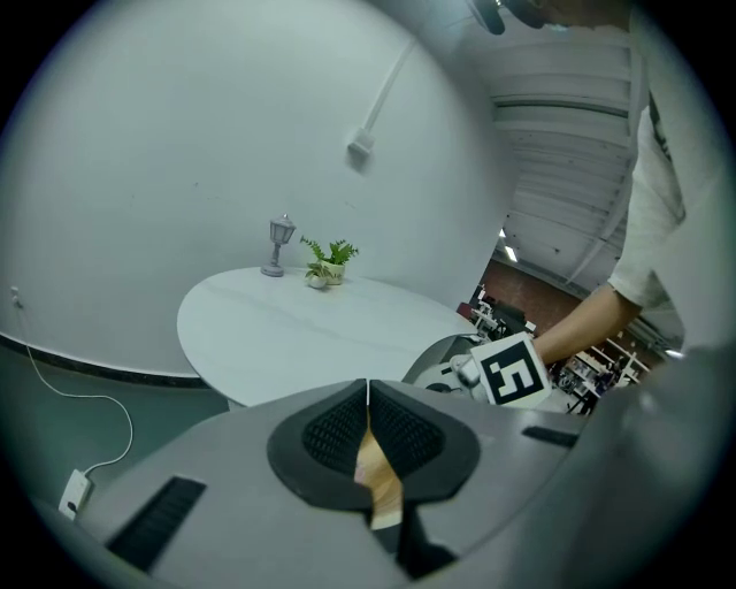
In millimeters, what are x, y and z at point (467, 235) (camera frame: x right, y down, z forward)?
(862, -520, 1349)

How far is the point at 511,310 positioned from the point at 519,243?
1987 mm

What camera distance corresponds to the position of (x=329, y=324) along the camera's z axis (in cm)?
39.1

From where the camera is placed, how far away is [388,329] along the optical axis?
1.563 ft

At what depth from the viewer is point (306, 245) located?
696 mm

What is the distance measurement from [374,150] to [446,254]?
0.94 meters

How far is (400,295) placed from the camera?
2.957 feet

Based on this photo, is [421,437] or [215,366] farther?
[215,366]

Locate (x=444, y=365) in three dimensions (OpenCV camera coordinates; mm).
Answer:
(103, 96, 215)

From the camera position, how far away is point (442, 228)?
1122mm

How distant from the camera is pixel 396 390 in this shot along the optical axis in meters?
0.09

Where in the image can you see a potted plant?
[327, 264]

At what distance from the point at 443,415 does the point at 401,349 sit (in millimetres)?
355

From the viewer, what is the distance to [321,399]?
0.08m

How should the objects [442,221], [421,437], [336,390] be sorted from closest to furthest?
1. [421,437]
2. [336,390]
3. [442,221]

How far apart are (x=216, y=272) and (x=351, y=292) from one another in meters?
0.53

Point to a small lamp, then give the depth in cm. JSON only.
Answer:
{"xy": [281, 230], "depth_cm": 46.7}

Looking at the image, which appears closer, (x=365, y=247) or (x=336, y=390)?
(x=336, y=390)

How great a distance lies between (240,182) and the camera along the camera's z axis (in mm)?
458
